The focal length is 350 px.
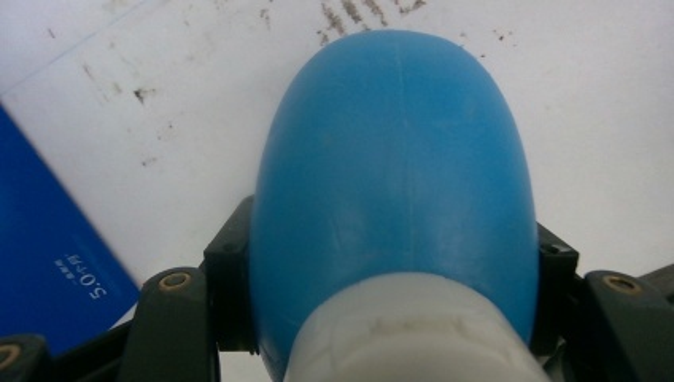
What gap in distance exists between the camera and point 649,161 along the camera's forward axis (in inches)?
8.34

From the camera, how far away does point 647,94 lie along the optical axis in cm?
20.1

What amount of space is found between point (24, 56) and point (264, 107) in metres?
0.14

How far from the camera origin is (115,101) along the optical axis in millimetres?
209

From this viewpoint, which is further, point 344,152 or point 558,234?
point 558,234

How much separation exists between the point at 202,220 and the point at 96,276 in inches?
2.90

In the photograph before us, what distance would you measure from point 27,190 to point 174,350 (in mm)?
218

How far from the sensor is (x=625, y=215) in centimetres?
22.2

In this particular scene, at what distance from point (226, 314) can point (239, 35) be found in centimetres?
17.0

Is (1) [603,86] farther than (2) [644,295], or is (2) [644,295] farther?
(1) [603,86]

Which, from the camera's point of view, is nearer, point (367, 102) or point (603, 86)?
point (367, 102)

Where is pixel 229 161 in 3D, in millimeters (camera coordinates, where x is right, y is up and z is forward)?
(-67, 18, 219)

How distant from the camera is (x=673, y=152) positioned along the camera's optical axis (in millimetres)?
210

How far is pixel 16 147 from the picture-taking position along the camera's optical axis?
20.7 centimetres

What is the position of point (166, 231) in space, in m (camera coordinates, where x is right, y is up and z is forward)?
(-0.115, -0.028, 0.233)

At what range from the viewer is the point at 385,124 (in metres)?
0.07

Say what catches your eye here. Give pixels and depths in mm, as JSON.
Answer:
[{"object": "blue bottle", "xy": [393, 169], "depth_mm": 70}]

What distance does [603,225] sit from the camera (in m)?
0.23
